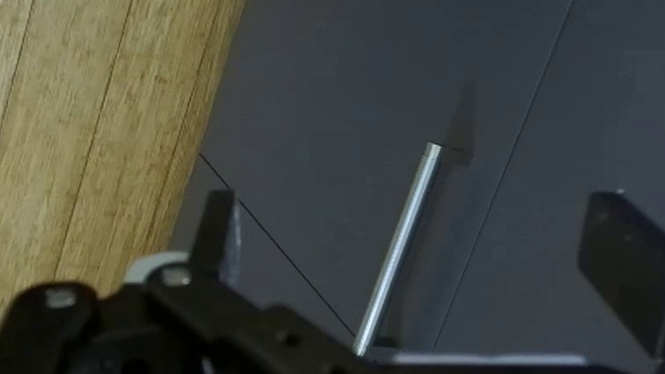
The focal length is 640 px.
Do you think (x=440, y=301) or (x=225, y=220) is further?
(x=440, y=301)

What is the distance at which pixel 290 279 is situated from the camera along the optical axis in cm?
67.5

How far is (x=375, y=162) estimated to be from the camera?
0.578 meters

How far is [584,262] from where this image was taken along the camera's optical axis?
0.165 meters

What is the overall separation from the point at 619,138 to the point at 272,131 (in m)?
0.466

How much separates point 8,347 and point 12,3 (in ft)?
3.099

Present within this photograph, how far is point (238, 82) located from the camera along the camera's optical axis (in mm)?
902

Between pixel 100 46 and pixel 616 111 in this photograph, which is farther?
pixel 100 46

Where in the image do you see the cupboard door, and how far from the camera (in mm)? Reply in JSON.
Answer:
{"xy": [370, 19], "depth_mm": 626}

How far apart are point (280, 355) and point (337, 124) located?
1.853 ft

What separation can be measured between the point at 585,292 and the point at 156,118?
811 mm

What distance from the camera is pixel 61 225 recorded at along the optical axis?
103.8 centimetres

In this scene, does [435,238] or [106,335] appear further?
[435,238]

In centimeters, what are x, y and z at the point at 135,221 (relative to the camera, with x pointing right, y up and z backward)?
(-34.2, -6.0, -109.3)

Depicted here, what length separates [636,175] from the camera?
0.365 m

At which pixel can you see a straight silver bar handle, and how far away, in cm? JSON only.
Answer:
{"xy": [399, 245], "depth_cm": 48.0}

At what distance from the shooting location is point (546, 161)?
16.53 inches

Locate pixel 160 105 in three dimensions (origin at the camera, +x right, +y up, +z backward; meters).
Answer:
(-0.286, 0.136, -1.040)

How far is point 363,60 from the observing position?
62.6 cm
